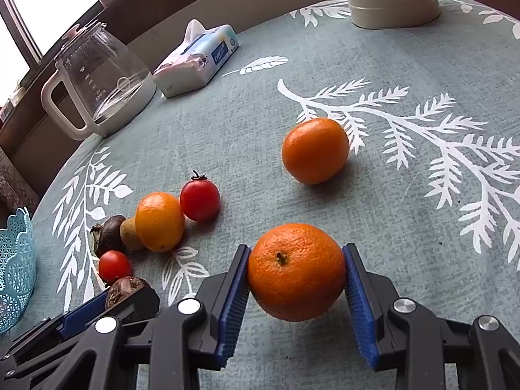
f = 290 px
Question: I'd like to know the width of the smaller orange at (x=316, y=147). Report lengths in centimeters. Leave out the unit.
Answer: 4.1

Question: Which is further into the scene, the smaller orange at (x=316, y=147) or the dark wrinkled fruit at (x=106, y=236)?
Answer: dark wrinkled fruit

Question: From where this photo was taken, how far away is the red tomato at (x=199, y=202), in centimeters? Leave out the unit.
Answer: 18.6

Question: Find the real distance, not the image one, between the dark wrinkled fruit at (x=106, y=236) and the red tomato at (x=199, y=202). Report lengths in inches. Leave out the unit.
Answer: 3.5

